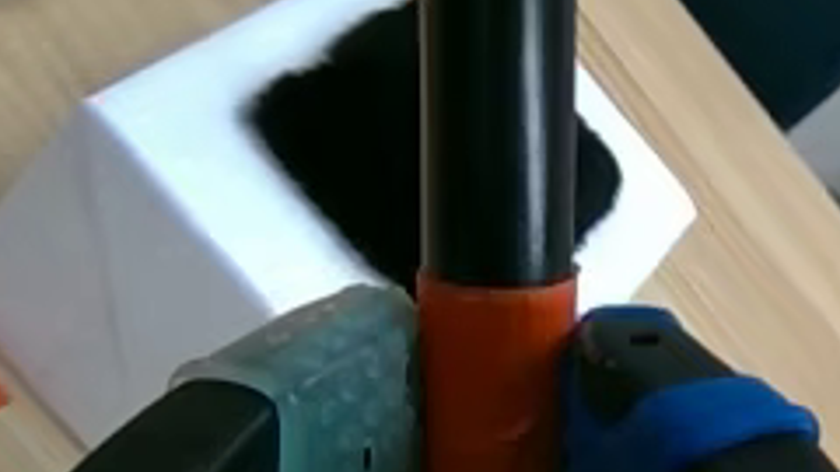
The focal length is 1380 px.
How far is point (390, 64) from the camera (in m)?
0.331
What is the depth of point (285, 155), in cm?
29.4
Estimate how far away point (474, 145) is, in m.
0.111
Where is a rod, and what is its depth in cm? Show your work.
Location: (502, 8)
Edge pixels: (418, 321), (572, 321)
Span in the image = 572 - 418 = 154 px
Actual span: about 1.3 cm
Depth = focal length * actual span / span in the image = 1380 * 1.3 / 154 = 11.6 cm
